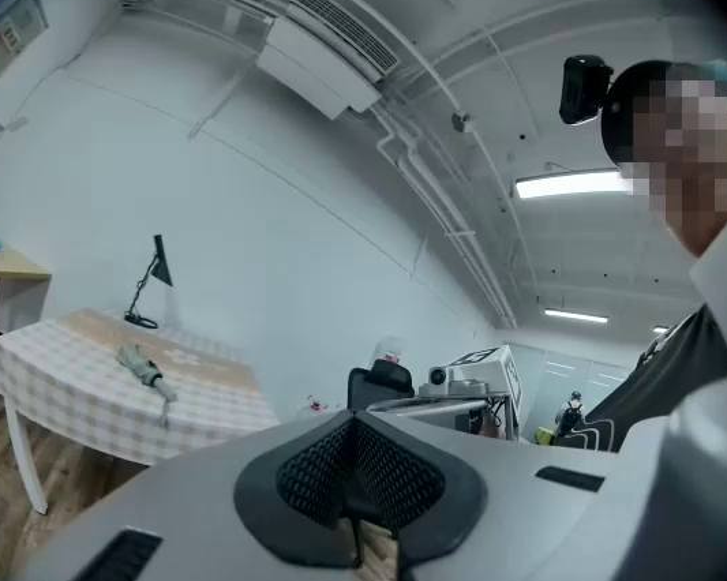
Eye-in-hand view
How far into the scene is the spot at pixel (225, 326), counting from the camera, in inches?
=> 52.7 in
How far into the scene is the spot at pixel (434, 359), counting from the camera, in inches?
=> 118.5 in
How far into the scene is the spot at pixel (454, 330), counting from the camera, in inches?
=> 131.3 in
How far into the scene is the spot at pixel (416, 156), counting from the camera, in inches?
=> 66.0 in
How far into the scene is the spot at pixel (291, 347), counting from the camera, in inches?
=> 65.5 in
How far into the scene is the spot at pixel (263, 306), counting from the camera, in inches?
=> 59.8 in
